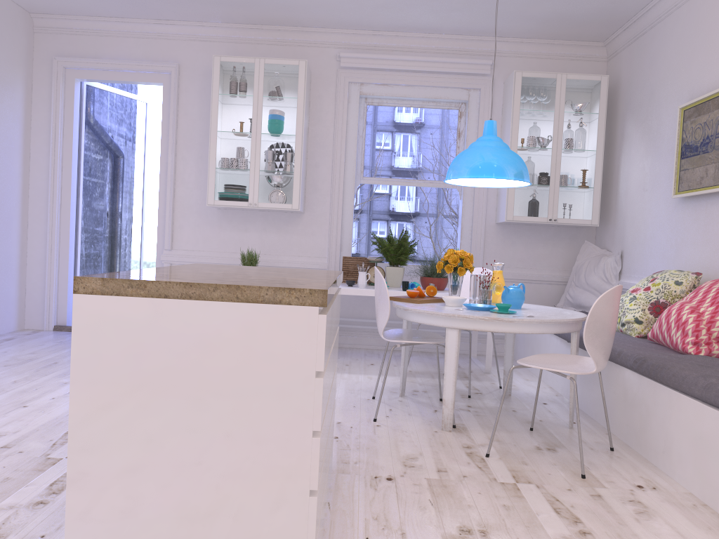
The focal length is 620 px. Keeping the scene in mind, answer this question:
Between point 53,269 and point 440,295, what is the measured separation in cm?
367

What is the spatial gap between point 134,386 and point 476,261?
4.58 meters

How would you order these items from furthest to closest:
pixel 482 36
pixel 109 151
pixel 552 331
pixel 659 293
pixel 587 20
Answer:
pixel 109 151 > pixel 482 36 > pixel 587 20 > pixel 659 293 > pixel 552 331

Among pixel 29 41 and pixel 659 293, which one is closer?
pixel 659 293

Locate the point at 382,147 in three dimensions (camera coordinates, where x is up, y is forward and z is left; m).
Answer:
(1.17, 5.96, -0.22)

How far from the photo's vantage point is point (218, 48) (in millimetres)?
5792

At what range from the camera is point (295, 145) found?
214 inches

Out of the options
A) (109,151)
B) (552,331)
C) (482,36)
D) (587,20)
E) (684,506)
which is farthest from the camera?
(109,151)

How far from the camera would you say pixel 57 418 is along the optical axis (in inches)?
125

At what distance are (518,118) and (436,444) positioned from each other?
335 centimetres

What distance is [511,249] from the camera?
5.85 meters

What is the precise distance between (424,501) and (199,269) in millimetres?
1219

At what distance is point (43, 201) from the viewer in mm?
5861

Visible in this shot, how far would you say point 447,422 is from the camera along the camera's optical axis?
330 centimetres

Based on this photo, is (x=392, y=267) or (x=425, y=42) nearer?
(x=392, y=267)

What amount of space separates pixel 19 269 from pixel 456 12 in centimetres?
453

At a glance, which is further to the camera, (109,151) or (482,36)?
(109,151)

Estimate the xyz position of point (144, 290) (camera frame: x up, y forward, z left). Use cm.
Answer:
(-5, 160, 55)

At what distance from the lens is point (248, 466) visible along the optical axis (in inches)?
63.5

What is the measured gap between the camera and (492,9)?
5061 millimetres

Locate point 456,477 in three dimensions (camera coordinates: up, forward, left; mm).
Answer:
(-882, 2637, -412)

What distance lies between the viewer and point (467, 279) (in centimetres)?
464

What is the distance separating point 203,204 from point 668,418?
14.3ft
